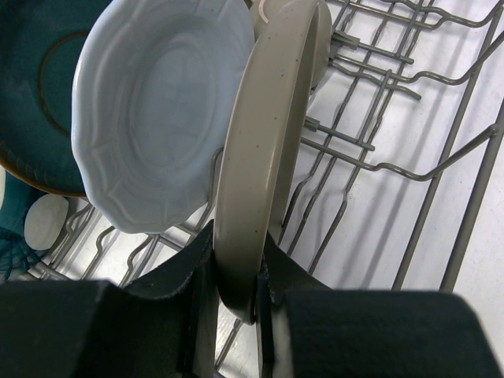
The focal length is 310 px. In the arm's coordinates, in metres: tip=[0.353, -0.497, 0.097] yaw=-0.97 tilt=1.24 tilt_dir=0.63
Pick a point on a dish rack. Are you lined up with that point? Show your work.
Dish rack: pixel (365, 63)
Spot straight below the gripper: (238, 227)
Error right in the picture ≈ 0.093 m
Error up in the picture ≈ 0.155 m
Picture right, in the arm's axes = (cos(yaw), sin(yaw)) = (cos(-0.97), sin(-0.97)) = (0.565, -0.825)
Picture up, in the arm's axes = (-sin(yaw), cos(yaw)) = (0.825, 0.565)
Move = error right × picture right + error up × picture up = 0.093 × (0.565, -0.825) + 0.155 × (0.825, 0.565) = (0.180, 0.011) m
Goal = tip + move = (0.353, -0.497) + (0.180, 0.011) = (0.533, -0.486) m
Length of the move = √(0.180² + 0.011²) = 0.180 m
Lined up (within 0.02 m)? 0.180 ≥ 0.02, so no
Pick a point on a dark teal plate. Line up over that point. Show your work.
Dark teal plate: pixel (42, 31)
Spot straight below the gripper: (238, 227)
Error right in the picture ≈ -0.102 m
Error up in the picture ≈ 0.097 m
Picture right, in the arm's axes = (cos(yaw), sin(yaw)) = (cos(-0.97), sin(-0.97)) = (0.565, -0.825)
Picture up, in the arm's axes = (-sin(yaw), cos(yaw)) = (0.825, 0.565)
Move = error right × picture right + error up × picture up = -0.102 × (0.565, -0.825) + 0.097 × (0.825, 0.565) = (0.022, 0.139) m
Goal = tip + move = (0.353, -0.497) + (0.022, 0.139) = (0.375, -0.358) m
Length of the move = √(0.022² + 0.139²) = 0.141 m
Lined up before the move (within 0.02 m)? 0.141 ≥ 0.02, so no
